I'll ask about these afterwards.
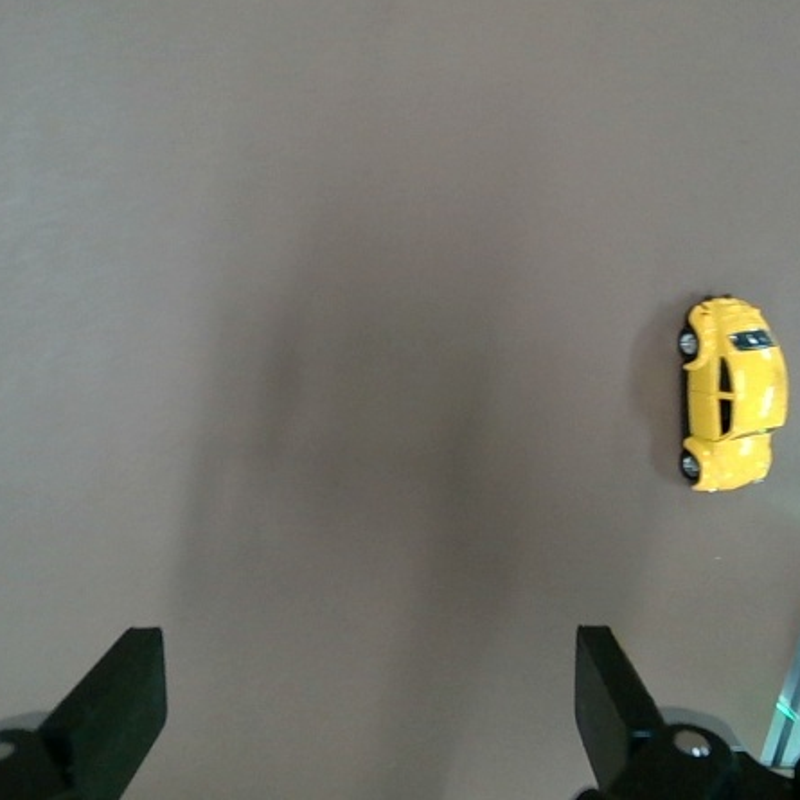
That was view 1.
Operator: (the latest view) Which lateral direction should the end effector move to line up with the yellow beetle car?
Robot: right
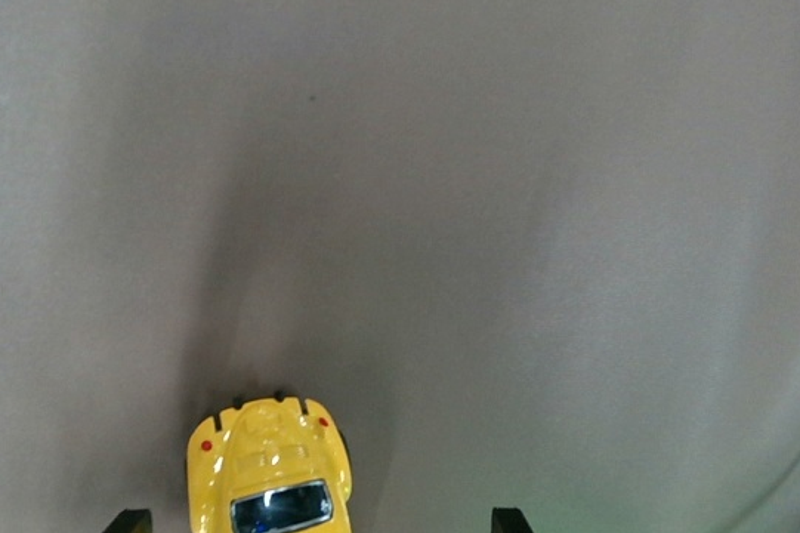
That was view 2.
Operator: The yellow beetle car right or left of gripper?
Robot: left
